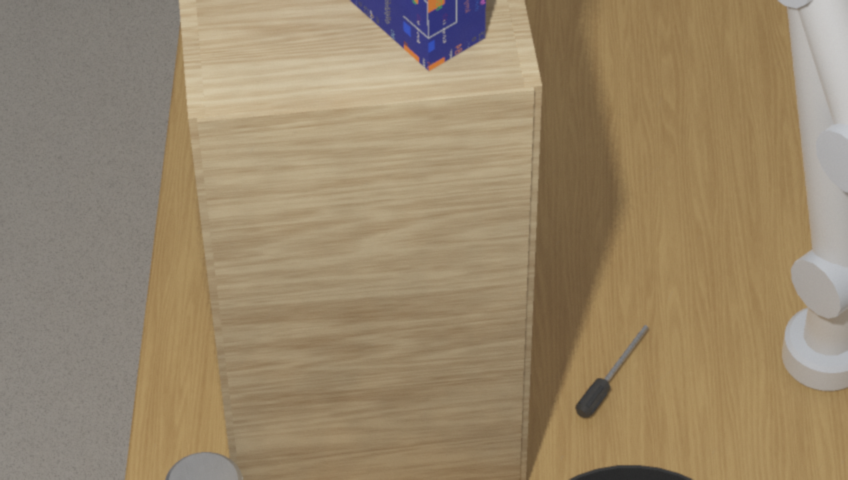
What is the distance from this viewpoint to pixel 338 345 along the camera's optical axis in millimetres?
1964

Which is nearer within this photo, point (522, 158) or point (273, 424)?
point (522, 158)

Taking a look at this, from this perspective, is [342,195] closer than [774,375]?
Yes

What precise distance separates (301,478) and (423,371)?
0.17m

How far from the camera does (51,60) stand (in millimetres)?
3400

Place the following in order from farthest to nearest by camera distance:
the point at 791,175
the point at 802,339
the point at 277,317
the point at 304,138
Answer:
the point at 791,175
the point at 802,339
the point at 277,317
the point at 304,138

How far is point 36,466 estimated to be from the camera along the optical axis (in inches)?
116.49

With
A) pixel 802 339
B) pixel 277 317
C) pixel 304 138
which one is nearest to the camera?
pixel 304 138

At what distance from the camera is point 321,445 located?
6.783 feet

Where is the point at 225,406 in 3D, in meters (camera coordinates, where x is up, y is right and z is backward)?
(-0.138, -0.164, -2.015)

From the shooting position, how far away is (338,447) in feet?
6.80

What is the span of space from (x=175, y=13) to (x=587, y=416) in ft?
4.70

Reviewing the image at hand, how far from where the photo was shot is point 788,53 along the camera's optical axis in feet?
8.23

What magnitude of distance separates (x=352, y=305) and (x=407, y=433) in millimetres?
186

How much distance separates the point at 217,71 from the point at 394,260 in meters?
0.22

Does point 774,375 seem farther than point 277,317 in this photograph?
Yes

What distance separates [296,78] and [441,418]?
40.8cm

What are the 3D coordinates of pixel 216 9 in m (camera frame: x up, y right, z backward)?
(0.172, -0.155, -1.817)

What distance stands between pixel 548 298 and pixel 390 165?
20.88 inches

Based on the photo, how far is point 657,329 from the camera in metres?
2.28

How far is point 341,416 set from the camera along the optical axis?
6.689ft

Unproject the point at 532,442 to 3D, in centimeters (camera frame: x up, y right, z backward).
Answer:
(-18.3, 9.8, -219.7)

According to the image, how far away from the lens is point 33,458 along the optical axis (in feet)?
9.73
